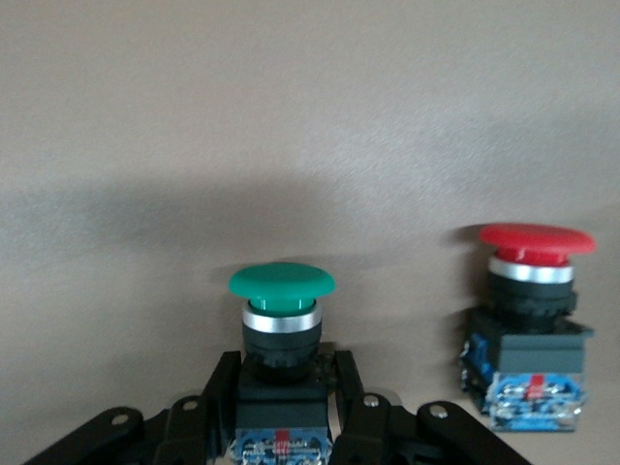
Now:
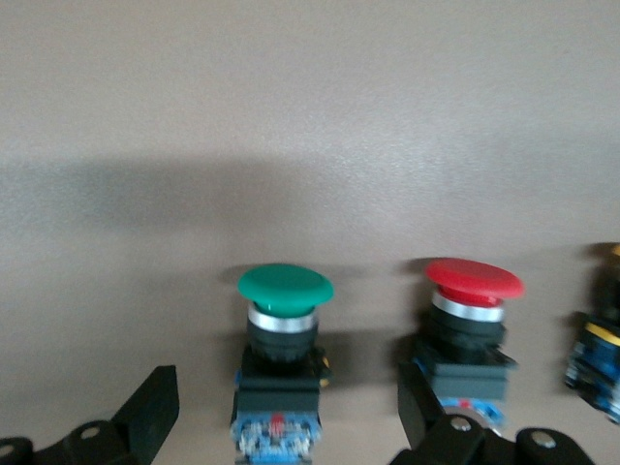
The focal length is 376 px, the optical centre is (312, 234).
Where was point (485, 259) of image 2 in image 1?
[542, 221]
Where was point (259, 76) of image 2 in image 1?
[283, 45]
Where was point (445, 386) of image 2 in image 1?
[513, 360]
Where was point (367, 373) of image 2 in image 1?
[422, 355]
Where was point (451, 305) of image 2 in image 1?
[513, 269]
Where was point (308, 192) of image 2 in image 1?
[344, 163]
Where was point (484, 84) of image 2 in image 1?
[526, 30]
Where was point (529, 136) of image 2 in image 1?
[581, 81]
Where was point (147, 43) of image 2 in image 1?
[167, 23]
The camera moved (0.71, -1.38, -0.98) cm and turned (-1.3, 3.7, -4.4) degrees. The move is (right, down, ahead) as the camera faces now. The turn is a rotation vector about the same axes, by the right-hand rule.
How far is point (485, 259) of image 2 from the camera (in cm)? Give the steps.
Same point in image 1: (542, 221)
Lens distortion: small
With the camera's turn undone = (542, 221) rotated by (1.3, -3.7, 4.4) degrees = (511, 229)
Shift in y = 229 - 259 = -30 px
Pixels from centre = 229 - 234 = -5 px
Depth = (focal length · move down - pixels from centre · move ahead) / shift = (376 · (-1.38) - (-5) · (-0.98)) / (-30) = (-518.88 - 4.9) / (-30) = -523.78 / (-30) = 17.5 cm
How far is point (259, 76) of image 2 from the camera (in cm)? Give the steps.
Same point in image 1: (283, 45)
Lens distortion: small
With the camera's turn undone = (283, 45) rotated by (1.3, -3.7, 4.4) degrees = (273, 30)
Shift in y = 30 - 76 = -46 px
Pixels from centre = 30 - 234 = -204 px
Depth = (focal length · move down - pixels from centre · move ahead) / shift = (376 · (-1.38) - (-204) · (-0.98)) / (-46) = (-518.88 - 199.92) / (-46) = -718.8 / (-46) = 15.6 cm
